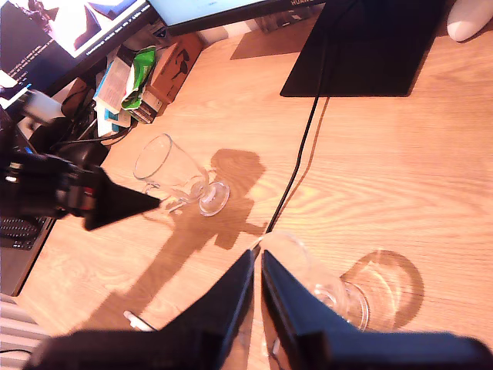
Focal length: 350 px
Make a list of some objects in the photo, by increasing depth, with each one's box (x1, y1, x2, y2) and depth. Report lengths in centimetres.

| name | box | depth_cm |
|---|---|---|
| white computer mouse | [448, 0, 493, 42] | 36.3 |
| clear glass mug | [133, 133, 230, 217] | 39.4 |
| black monitor stand | [280, 0, 447, 97] | 44.3 |
| white pen | [123, 311, 156, 331] | 45.2 |
| black monitor | [0, 0, 157, 103] | 67.2 |
| green packet | [122, 46, 156, 110] | 68.8 |
| brown cardboard box | [146, 33, 203, 104] | 70.0 |
| black laptop | [0, 129, 55, 296] | 76.6 |
| brown cardboard box | [62, 78, 89, 118] | 84.7 |

